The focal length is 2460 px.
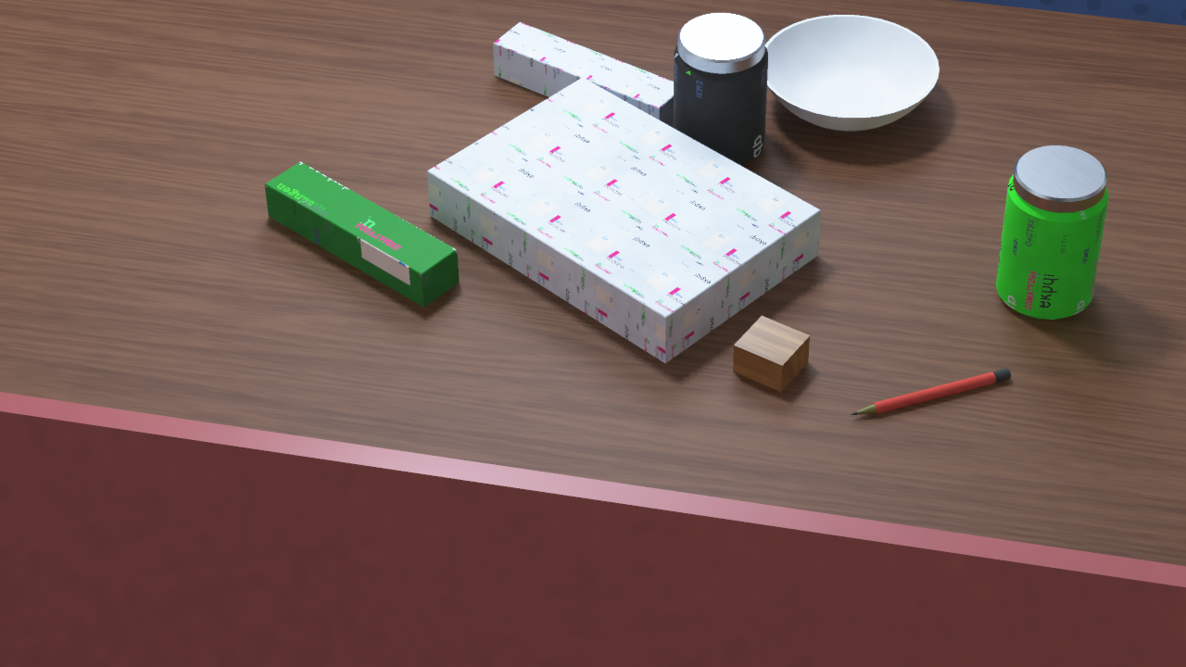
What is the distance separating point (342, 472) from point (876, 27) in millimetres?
799

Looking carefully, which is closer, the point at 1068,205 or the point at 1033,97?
the point at 1068,205

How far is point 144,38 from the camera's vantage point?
94.31 inches

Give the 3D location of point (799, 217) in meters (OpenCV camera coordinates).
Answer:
(0.175, -0.099, 2.090)

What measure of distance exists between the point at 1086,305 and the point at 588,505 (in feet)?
1.76

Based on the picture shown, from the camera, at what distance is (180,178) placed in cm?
222.6

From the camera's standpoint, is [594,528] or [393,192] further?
[393,192]

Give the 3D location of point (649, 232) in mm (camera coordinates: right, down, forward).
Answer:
(47, -86, 2078)

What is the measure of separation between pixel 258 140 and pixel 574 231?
35.9 cm

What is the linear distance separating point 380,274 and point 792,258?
352mm

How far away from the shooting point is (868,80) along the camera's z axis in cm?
231.9

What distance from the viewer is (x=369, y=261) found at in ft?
6.91

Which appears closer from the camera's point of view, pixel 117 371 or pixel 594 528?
pixel 594 528

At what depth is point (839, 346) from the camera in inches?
80.38

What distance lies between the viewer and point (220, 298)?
2.10 m

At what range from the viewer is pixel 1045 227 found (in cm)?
199.5

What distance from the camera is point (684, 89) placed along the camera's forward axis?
85.88 inches
